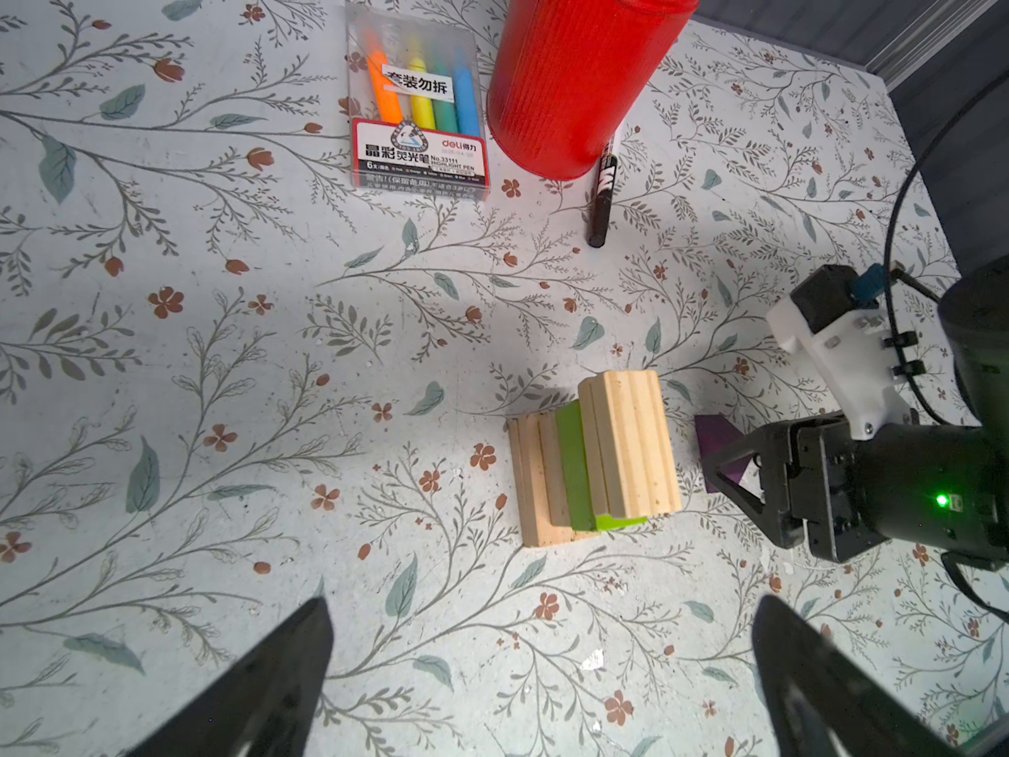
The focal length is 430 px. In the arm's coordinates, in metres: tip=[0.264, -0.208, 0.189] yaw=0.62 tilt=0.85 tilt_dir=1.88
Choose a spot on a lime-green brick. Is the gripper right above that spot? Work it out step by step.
Lime-green brick: pixel (574, 469)
Going straight down, the gripper lands at: (438, 571)
Error right in the picture ≈ 0.056 m
Error up in the picture ≈ 0.048 m
Picture right, in the arm's axes = (cos(yaw), sin(yaw)) = (cos(0.62), sin(0.62)) = (0.814, 0.581)
Picture up, in the arm's axes = (-sin(yaw), cos(yaw)) = (-0.581, 0.814)
Move = error right × picture right + error up × picture up = 0.056 × (0.814, 0.581) + 0.048 × (-0.581, 0.814) = (0.018, 0.072) m
New position = tip + move = (0.264, -0.208) + (0.018, 0.072) = (0.282, -0.136) m
Distance to move = √(0.018² + 0.072²) = 0.074 m
Lined up (within 0.02 m)? 0.074 ≥ 0.02, so no
